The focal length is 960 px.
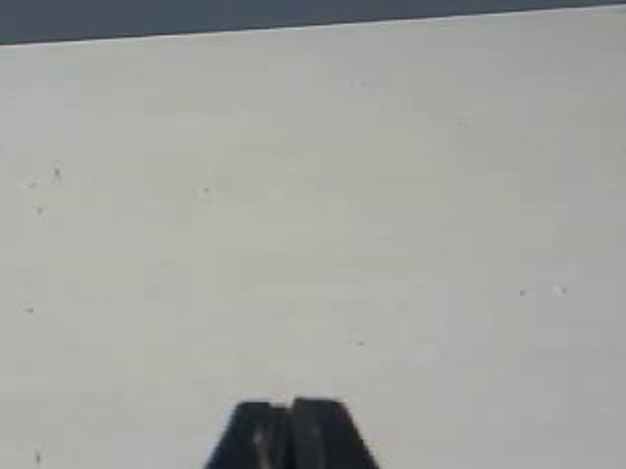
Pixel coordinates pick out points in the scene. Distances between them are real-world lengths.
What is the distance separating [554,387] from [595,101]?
0.254 m

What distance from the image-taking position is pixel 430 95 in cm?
59.7

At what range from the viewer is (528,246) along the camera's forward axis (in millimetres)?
468

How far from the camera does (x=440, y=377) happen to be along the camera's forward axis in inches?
15.54

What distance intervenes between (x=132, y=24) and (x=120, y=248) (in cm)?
50.6

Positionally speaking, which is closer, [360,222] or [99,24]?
[360,222]

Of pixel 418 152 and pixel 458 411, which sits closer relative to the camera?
pixel 458 411

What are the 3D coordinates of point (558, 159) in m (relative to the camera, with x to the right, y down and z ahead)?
(0.135, -0.041, 0.533)

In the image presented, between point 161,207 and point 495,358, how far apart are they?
19.1cm

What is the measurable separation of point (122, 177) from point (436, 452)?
24.6 centimetres

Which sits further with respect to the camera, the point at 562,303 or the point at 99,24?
the point at 99,24

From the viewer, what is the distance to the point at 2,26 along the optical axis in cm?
89.8

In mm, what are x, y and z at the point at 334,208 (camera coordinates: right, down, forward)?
(11, -13, 496)

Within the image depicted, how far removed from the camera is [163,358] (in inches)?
15.90

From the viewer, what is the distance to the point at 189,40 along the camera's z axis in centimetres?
66.7

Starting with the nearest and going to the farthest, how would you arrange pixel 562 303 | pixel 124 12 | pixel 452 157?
pixel 562 303 < pixel 452 157 < pixel 124 12

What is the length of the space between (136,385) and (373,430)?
97 millimetres

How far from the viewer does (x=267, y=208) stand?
0.496 metres

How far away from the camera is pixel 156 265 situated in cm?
45.7

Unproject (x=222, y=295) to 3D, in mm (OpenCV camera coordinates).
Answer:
(-41, 28, 439)

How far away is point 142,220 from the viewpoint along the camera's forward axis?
1.599 feet

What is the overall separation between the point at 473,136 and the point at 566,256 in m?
0.118

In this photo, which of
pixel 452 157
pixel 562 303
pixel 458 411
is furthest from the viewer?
pixel 452 157
